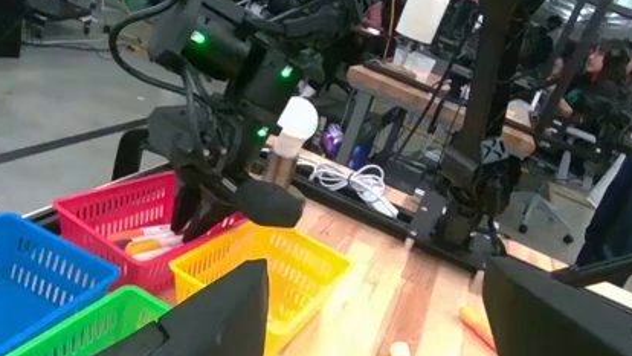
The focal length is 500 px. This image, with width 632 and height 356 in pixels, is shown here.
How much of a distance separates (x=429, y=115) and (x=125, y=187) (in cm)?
167.3

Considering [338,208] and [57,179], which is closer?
[338,208]

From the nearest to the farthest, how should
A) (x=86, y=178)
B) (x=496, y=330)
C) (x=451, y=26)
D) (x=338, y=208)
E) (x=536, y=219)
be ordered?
(x=496, y=330) → (x=338, y=208) → (x=451, y=26) → (x=86, y=178) → (x=536, y=219)

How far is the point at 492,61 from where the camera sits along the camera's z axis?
568mm

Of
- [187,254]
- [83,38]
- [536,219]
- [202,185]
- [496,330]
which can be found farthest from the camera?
[83,38]

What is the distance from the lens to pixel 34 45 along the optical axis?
3854 mm

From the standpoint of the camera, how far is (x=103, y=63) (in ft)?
12.917

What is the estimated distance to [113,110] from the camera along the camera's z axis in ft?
10.352

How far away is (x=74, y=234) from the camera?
0.423m

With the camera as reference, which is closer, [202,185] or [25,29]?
[202,185]

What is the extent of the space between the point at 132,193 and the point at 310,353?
24.2 cm

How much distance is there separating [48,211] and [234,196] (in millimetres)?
183

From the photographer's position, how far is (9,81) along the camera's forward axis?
3.078 m

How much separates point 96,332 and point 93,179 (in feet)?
7.116

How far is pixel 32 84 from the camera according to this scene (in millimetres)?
3136

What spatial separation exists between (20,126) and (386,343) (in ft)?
8.775

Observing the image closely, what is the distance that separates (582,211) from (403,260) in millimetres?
3402

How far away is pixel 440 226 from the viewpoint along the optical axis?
0.712 meters

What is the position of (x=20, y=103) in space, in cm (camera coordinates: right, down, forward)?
(-165.8, -41.9, 284.9)

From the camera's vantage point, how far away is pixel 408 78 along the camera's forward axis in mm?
2069

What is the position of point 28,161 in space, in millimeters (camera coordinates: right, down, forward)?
(-1311, -75, 2302)

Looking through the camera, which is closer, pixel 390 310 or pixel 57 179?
pixel 390 310

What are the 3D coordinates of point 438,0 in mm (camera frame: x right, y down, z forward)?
(508, -728, 2040)
